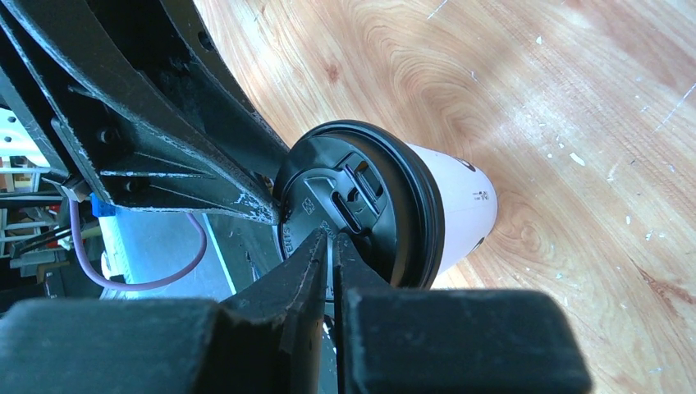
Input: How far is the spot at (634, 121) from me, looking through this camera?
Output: It's roughly 0.171 m from the lens.
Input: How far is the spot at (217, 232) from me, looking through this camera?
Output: It's roughly 0.445 m from the lens.
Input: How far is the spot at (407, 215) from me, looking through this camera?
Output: It's roughly 0.128 m from the lens.
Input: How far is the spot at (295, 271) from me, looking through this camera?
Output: It's roughly 0.097 m from the lens.
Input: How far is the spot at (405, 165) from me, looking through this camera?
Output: It's roughly 0.134 m from the lens.
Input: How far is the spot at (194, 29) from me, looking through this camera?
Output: It's roughly 0.156 m from the lens.
